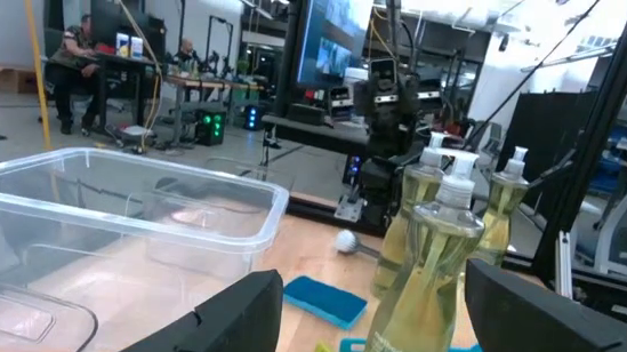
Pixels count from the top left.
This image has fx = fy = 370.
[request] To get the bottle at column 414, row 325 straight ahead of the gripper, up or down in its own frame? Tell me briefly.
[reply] You'd move down.
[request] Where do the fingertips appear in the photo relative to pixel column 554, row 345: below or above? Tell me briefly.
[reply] In the photo, the fingertips are above pixel column 554, row 345.
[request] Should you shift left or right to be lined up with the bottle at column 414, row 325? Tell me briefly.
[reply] From what I can see, right.
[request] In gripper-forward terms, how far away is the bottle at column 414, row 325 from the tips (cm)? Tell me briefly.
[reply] Approximately 17.0cm.
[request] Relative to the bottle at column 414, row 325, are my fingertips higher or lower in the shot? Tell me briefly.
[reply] In the shot, the fingertips appear higher than the bottle at column 414, row 325.
